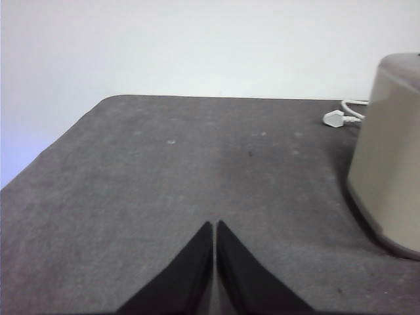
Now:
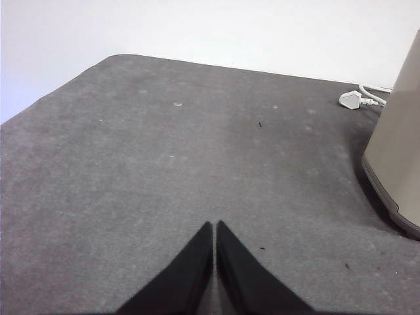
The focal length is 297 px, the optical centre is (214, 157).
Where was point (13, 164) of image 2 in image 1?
[23, 222]
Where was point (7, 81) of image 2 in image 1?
[7, 131]
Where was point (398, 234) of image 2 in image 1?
[386, 254]
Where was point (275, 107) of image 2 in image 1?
[264, 133]
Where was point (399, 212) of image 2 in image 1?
[384, 232]
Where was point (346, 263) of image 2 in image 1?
[338, 288]
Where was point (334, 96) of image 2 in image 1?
[318, 116]
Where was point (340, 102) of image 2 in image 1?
[325, 122]
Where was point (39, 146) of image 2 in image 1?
[45, 201]
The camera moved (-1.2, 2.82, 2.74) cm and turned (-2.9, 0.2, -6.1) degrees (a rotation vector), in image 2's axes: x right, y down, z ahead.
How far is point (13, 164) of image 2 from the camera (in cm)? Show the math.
In image 1: (23, 222)
Lens distortion: small
Corrected for the turn = (23, 222) rotated by (2.9, -0.2, 6.1) degrees = (18, 186)
Parallax in y = 186 - 164 = 22 px
Pixels from centre = 186 - 157 = 29 px
Depth = (focal length * move down - pixels from centre * move ahead) / parallax = (297 * 2.82 - 29 * 2.74) / 22 = (837.54 - 79.46) / 22 = 758.08 / 22 = 34.5 cm
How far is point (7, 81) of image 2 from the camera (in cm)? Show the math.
In image 1: (7, 131)
Lens distortion: small
Corrected for the turn = (7, 131) rotated by (2.9, -0.2, 6.1) degrees = (9, 94)
Parallax in y = 94 - 81 = 13 px
Pixels from centre = 94 - 157 = -63 px
Depth = (focal length * move down - pixels from centre * move ahead) / parallax = (297 * 2.82 - (-63) * 2.74) / 13 = (837.54 - (-172.62)) / 13 = 1010.16 / 13 = 77.7 cm
